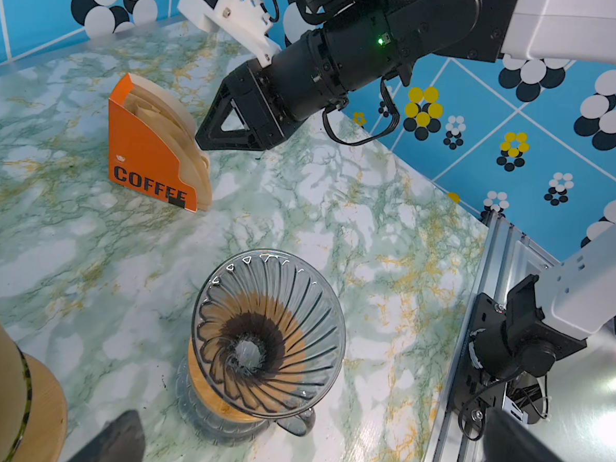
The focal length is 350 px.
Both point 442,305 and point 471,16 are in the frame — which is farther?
point 442,305

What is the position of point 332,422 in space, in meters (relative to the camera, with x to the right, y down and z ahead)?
(0.029, 0.199, 0.392)

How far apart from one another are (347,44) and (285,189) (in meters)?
0.29

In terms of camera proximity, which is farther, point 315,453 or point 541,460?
point 315,453

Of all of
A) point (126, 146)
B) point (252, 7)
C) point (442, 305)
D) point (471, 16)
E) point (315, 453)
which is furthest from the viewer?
point (442, 305)

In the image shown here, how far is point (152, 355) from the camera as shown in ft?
1.19

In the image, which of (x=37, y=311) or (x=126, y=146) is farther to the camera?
(x=126, y=146)

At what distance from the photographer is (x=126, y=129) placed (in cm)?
38.3

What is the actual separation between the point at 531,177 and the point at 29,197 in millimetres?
776

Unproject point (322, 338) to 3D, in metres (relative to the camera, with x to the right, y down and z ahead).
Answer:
(0.012, 0.077, 0.270)

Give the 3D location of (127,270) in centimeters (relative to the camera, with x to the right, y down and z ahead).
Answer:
(-20.3, 4.0, 39.7)

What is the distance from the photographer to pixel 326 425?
38.7cm

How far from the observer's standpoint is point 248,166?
54.2 cm

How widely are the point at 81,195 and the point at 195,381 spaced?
0.28 m

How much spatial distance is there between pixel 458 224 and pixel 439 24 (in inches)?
18.83

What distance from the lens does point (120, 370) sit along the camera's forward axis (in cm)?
34.6

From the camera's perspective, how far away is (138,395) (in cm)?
34.1

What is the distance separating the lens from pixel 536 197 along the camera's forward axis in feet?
2.17

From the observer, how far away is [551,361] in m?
0.41

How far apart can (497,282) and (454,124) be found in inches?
11.27

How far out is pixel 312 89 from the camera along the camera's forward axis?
28.9 centimetres

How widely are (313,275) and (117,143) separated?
0.28 m

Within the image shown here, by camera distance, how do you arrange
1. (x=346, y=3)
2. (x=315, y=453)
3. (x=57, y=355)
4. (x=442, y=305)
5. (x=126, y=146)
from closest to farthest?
1. (x=346, y=3)
2. (x=57, y=355)
3. (x=315, y=453)
4. (x=126, y=146)
5. (x=442, y=305)
